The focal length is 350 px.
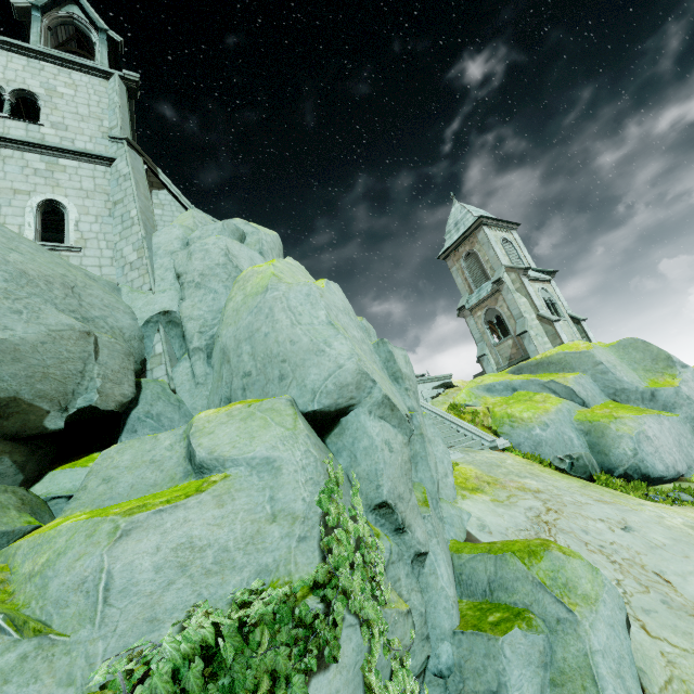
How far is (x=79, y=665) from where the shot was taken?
293 cm

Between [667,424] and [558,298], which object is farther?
[558,298]

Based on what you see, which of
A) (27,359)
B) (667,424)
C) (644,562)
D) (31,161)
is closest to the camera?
(27,359)

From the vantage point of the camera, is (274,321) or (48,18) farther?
(48,18)

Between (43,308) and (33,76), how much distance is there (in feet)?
44.5

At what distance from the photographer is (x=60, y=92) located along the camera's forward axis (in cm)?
1340

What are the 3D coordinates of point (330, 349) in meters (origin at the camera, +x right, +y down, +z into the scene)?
(-0.30, 0.05, 6.18)

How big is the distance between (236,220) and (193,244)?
111 inches

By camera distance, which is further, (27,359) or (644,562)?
(644,562)

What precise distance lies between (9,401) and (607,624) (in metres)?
10.3

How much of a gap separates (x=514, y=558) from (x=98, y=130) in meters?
19.0

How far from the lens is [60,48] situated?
55.4ft

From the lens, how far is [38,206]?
11.1m

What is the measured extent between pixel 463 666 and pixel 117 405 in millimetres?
8057

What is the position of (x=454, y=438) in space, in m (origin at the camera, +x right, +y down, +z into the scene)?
(4.44, 3.77, 14.27)

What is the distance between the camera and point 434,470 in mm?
7551

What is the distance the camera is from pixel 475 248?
3133 cm

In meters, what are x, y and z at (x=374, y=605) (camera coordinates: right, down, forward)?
(0.31, 2.86, 3.84)

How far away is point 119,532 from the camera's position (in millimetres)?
3502

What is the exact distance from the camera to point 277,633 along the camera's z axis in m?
3.02

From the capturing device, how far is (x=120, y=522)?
3600 millimetres

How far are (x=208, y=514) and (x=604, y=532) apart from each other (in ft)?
29.1

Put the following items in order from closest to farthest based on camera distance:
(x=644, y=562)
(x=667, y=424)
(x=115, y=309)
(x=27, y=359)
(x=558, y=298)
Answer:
1. (x=27, y=359)
2. (x=644, y=562)
3. (x=115, y=309)
4. (x=667, y=424)
5. (x=558, y=298)
